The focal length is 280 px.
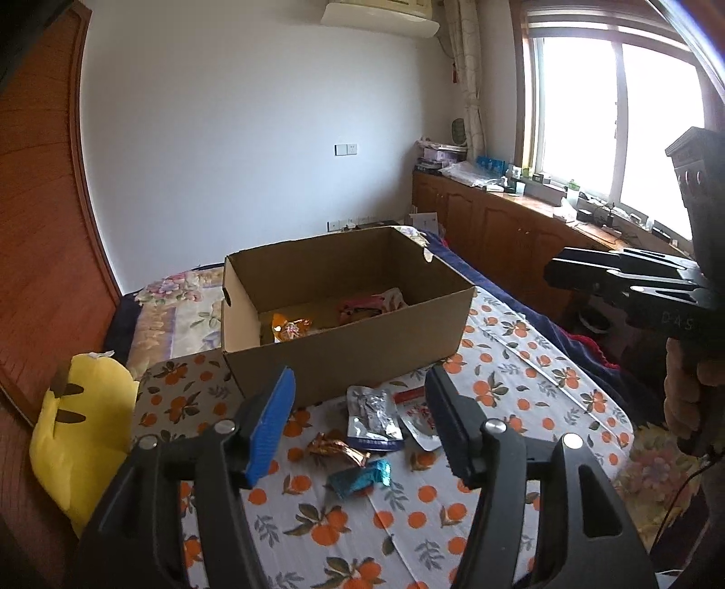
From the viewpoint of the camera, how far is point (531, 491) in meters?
0.215

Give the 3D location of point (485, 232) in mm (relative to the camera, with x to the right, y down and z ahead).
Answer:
(811, -436, 1645)

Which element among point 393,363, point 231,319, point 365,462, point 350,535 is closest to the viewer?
point 350,535

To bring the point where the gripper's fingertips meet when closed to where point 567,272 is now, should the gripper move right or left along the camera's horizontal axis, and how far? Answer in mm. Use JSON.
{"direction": "right", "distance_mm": 125}

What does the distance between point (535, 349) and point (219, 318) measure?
0.945 m

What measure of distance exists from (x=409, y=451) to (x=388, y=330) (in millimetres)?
143

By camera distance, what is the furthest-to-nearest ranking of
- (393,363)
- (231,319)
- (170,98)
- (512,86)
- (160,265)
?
1. (160,265)
2. (512,86)
3. (170,98)
4. (393,363)
5. (231,319)

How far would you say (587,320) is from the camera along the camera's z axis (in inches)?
47.95

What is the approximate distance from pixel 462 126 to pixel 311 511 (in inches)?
99.98

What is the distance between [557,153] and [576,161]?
0.161 meters

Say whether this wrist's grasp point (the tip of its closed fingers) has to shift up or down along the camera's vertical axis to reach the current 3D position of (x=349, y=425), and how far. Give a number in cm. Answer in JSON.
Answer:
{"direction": "down", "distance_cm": 10.5}

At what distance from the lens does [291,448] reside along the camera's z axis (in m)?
0.282

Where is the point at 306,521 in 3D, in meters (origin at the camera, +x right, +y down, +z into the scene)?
(-0.054, 0.222, 0.210)

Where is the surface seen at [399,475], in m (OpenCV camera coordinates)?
(0.042, 0.190, 0.257)

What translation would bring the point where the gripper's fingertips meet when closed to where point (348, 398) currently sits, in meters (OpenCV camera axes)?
(-0.015, 0.085, 0.195)

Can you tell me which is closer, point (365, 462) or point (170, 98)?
point (365, 462)

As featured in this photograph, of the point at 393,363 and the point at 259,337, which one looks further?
the point at 259,337

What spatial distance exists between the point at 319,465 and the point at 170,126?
6.701ft

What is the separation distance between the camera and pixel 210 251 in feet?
6.031

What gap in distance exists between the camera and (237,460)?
67mm

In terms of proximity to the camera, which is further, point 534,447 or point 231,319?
point 231,319

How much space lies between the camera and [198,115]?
1296mm

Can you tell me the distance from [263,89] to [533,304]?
2.207 metres

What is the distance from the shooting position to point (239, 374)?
0.257 m

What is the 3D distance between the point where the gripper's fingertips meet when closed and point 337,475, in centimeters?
19.8

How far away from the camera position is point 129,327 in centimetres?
72.2

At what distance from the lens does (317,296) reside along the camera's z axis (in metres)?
0.525
